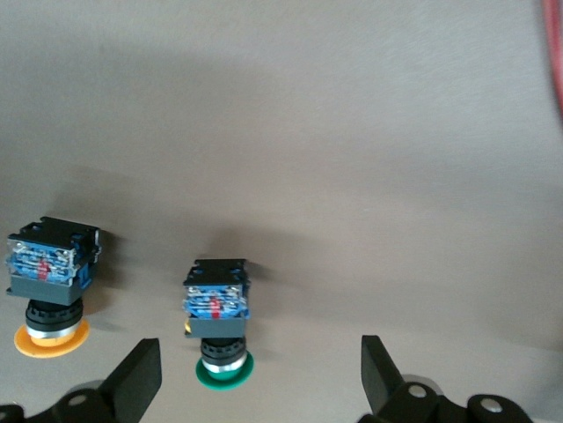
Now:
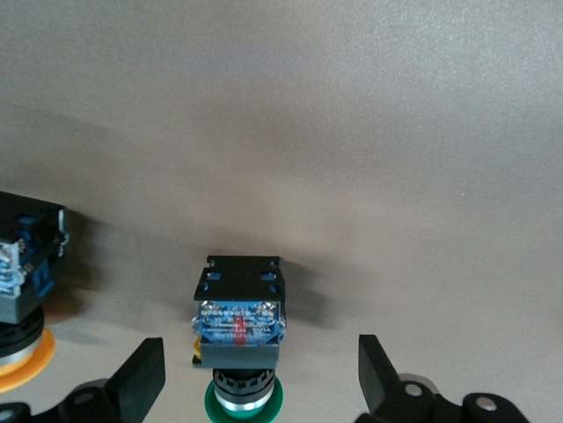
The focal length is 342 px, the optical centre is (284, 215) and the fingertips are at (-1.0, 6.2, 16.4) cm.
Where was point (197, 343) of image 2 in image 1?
[187, 319]
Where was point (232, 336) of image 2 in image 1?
[210, 311]
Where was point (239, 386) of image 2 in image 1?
[218, 351]
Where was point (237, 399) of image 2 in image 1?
[217, 362]
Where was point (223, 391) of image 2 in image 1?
[207, 357]
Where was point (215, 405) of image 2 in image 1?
[203, 371]
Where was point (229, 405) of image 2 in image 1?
[211, 368]
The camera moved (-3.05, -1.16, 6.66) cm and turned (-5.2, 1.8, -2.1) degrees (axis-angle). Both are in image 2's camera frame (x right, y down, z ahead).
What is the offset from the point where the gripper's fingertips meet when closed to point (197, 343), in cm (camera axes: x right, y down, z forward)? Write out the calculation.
Same point in image 1: (187, 319)
Lens distortion: small
Corrected for the turn = (187, 319) rotated by (5.2, -1.8, 2.1) degrees = (174, 283)
Parallax in y = 283 - 343 = -60 px
Pixels from centre = 283 - 215 = 68 px
Depth = (focal length × move down - pixels from centre × move ahead) / parallax = (342 × (-1.16) - 68 × 6.66) / (-60) = (-396.72 - 452.88) / (-60) = -849.6 / (-60) = 14.2 cm
Right of the camera = (x - centre x) × depth / focal length = (197 - 284) × 14.2 / 342 = -3.6 cm
Down from the camera = (y - centre y) × depth / focal length = (343 - 215) × 14.2 / 342 = 5.3 cm
From the fingertips = (right, down, depth) - fingertips = (-3.6, 5.3, 14.2) - (-1.0, 6.2, 16.4) = (-2.6, -0.9, -2.2) cm
Is that point where the fingertips would close? maybe
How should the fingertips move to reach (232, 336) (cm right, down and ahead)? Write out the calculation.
Same point in image 1: (210, 311)
Lens distortion: small
Corrected for the turn = (210, 311) rotated by (5.2, -1.8, 2.1) degrees = (197, 276)
Parallax in y = 276 - 336 = -60 px
Pixels from centre = 276 - 215 = 61 px
Depth = (focal length × move down - pixels from centre × move ahead) / parallax = (342 × (-1.16) - 61 × 6.66) / (-60) = (-396.72 - 406.26) / (-60) = -802.98 / (-60) = 13.4 cm
Right of the camera = (x - centre x) × depth / focal length = (232 - 284) × 13.4 / 342 = -2.0 cm
Down from the camera = (y - centre y) × depth / focal length = (336 - 215) × 13.4 / 342 = 4.7 cm
From the fingertips = (right, down, depth) - fingertips = (-2.0, 4.7, 13.4) - (-1.0, 6.2, 16.4) = (-1.0, -1.5, -3.0) cm
Is that point where the fingertips would close? maybe
